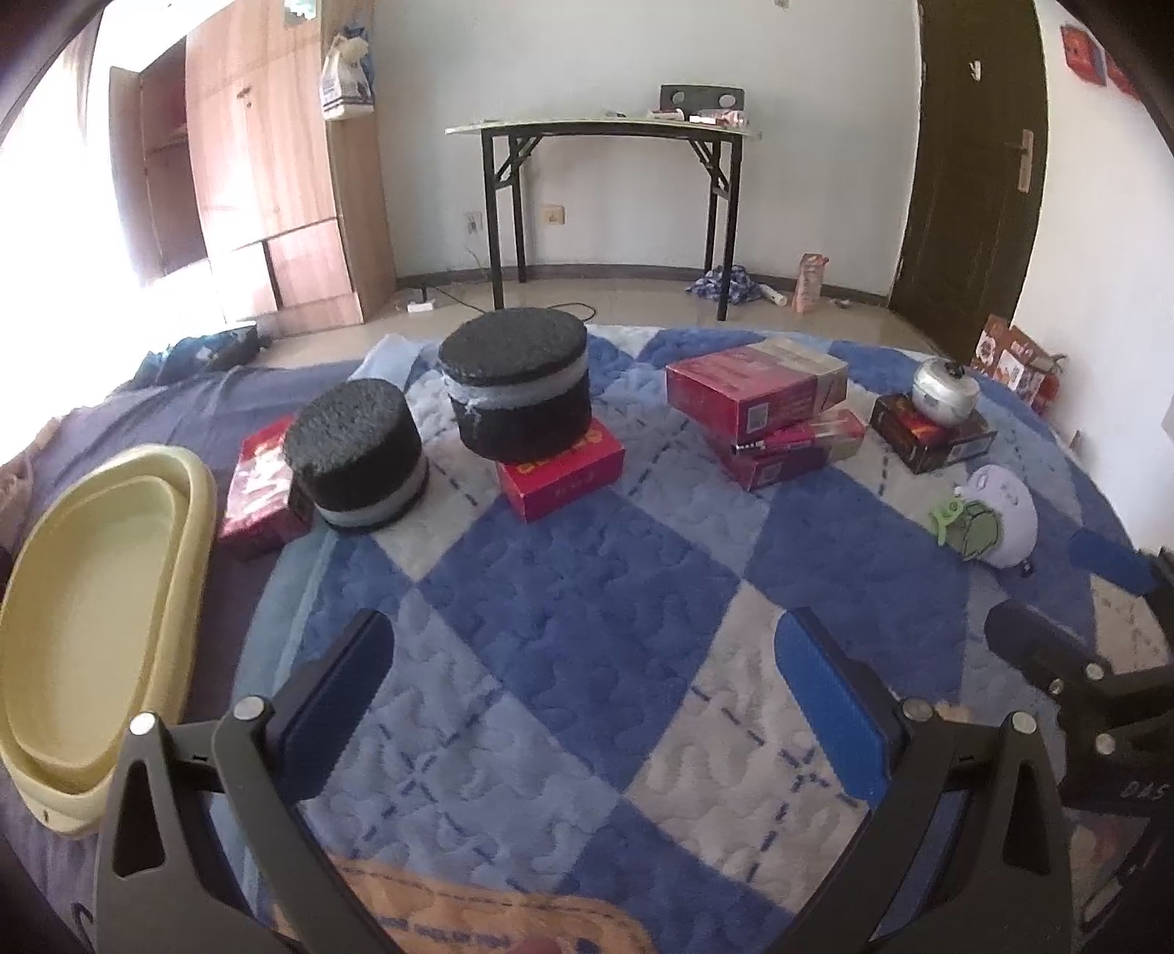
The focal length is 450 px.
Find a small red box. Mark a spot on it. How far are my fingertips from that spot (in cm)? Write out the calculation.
Where the fingertips would meet: at (581, 595), depth ~ 13.1 cm
Small red box: at (536, 488), depth ~ 18.7 cm
Ahead = object depth - fingertip depth = 18.7 - 13.1 = 5.6 cm
Right of the fingertips ~ -1.9 cm
Down from the fingertips ~ -3.1 cm
Distance = sqrt(ahead**2 + right**2 + down**2) = sqrt(5.6**2 + (-1.9)**2 + (-3.1)**2) = 6.7 cm
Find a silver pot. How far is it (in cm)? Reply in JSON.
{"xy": [943, 392], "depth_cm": 20.4}
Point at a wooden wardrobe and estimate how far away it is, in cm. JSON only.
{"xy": [291, 207], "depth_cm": 113.7}
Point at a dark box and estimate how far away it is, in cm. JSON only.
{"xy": [927, 445], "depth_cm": 21.0}
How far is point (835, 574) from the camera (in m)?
0.18
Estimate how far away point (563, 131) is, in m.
1.17
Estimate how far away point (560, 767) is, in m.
0.13
